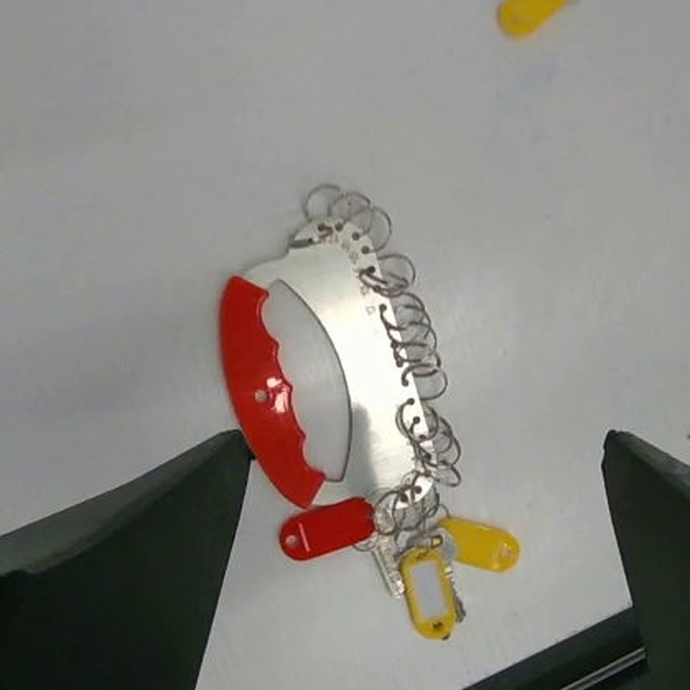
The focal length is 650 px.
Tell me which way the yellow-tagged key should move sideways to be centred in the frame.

Left.

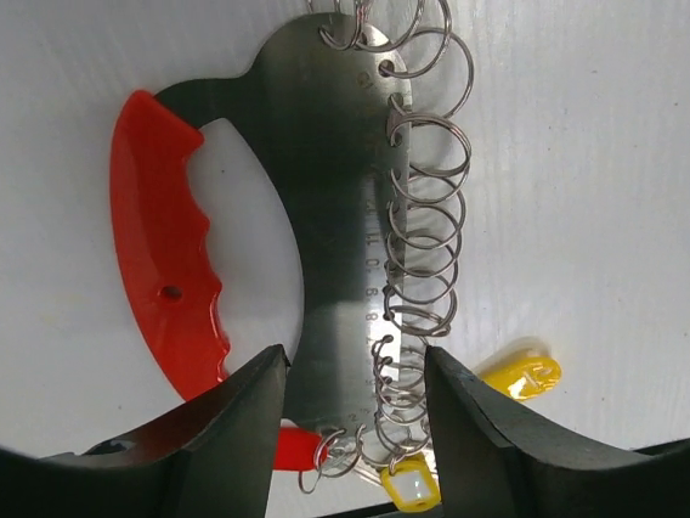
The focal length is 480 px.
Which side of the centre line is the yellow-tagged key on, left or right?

Right.

